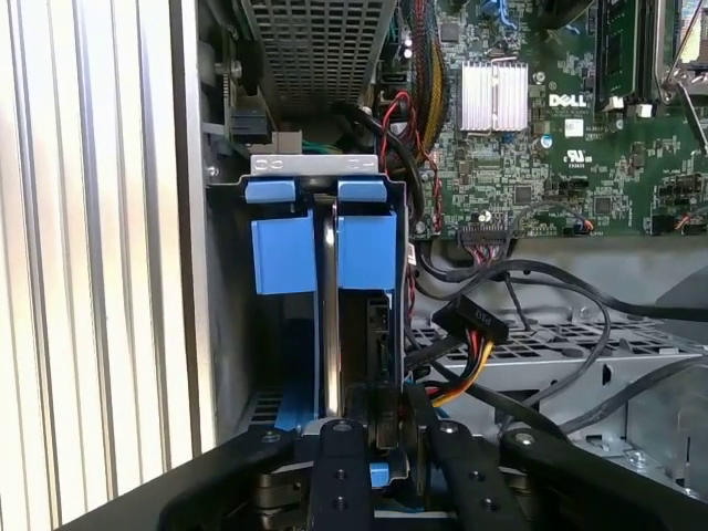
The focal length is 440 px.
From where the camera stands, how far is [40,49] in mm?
283

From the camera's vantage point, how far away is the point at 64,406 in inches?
12.19

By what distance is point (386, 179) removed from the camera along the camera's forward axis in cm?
15.4

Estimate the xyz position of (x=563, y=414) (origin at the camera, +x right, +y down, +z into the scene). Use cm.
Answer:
(10.8, 7.5, 22.6)

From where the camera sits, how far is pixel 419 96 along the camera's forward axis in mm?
226

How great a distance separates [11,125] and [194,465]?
305mm

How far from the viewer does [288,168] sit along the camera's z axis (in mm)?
151

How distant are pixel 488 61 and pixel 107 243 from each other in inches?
11.24

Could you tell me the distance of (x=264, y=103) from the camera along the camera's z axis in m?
0.201

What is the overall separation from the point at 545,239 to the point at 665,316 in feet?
0.285

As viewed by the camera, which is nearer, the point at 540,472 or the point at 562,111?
the point at 540,472

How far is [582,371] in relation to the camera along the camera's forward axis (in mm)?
224

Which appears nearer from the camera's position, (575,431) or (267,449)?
(267,449)

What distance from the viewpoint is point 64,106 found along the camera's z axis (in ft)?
0.946

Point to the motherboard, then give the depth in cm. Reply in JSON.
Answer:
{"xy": [520, 165], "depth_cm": 29.4}

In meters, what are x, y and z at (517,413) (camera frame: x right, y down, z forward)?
(0.068, 0.060, 0.182)

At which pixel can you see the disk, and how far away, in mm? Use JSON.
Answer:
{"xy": [365, 251], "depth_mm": 155}

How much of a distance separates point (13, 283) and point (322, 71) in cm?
25.8

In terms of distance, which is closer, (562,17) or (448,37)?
(562,17)
